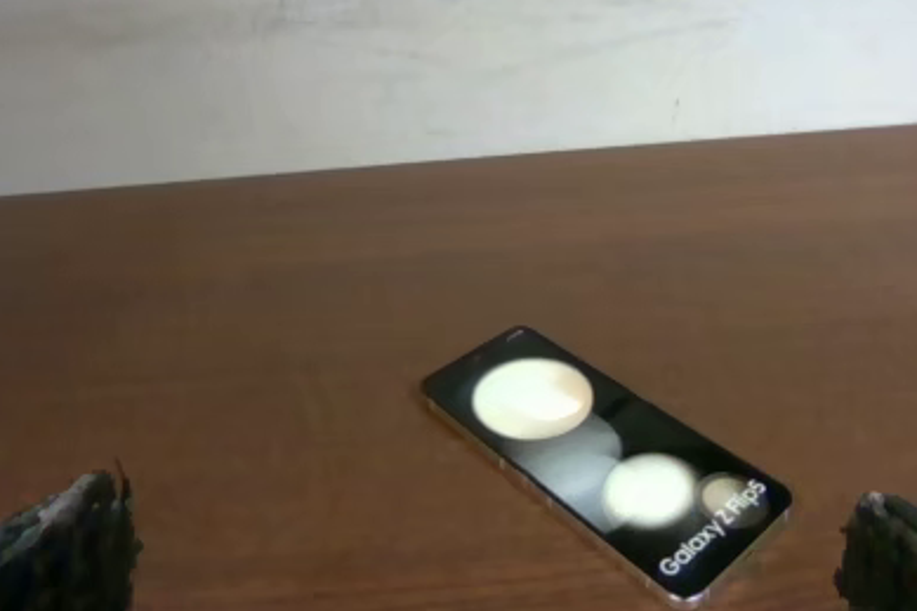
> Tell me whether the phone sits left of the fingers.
No.
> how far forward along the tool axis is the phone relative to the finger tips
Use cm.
About 16.3 cm.
